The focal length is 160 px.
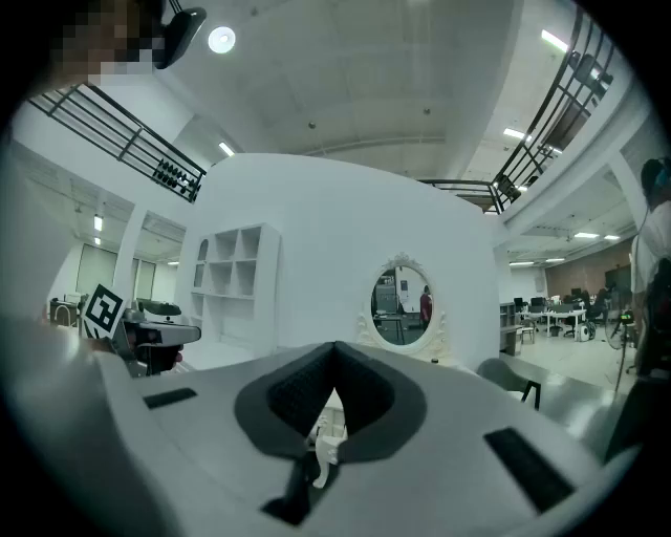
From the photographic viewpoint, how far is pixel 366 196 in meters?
1.34

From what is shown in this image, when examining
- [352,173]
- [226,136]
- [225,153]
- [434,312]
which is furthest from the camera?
[225,153]

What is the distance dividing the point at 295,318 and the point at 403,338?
33.85 inches

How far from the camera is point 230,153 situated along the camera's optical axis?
360.0 centimetres

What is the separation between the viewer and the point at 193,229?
1931 mm

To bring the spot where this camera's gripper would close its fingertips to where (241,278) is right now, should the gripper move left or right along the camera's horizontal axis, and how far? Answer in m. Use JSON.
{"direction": "left", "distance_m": 0.830}

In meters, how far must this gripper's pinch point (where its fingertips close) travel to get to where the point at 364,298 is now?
1.04

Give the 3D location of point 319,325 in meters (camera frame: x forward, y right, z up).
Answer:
(1.204, -0.121, -0.467)

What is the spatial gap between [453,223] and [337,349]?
147.0cm

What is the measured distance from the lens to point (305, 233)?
1.41 metres

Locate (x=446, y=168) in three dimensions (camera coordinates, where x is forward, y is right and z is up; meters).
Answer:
(4.182, 3.768, 3.321)

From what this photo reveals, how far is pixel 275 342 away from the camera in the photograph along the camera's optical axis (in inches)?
49.44

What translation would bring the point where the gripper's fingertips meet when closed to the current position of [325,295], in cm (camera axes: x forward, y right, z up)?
(113.6, -6.4, -17.5)

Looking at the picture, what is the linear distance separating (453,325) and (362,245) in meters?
0.92

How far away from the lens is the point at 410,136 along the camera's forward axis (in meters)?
3.75

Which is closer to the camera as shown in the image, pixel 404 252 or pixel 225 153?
pixel 404 252

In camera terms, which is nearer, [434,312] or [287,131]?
[434,312]

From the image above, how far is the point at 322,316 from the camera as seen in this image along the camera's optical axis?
3.984 ft

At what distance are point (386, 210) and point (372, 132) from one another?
4.49m

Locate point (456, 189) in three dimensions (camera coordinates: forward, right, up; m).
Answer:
(2.802, 2.716, 1.721)

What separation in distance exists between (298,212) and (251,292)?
87.8 cm

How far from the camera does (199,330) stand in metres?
0.22

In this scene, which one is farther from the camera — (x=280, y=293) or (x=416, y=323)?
(x=280, y=293)

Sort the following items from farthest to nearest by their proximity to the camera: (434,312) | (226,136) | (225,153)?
(225,153) → (226,136) → (434,312)

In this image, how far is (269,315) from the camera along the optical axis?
126.4 cm

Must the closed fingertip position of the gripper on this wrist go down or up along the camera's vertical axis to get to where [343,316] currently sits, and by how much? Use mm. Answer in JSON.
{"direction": "down", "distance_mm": 326}

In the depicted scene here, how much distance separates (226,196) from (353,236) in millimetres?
1915
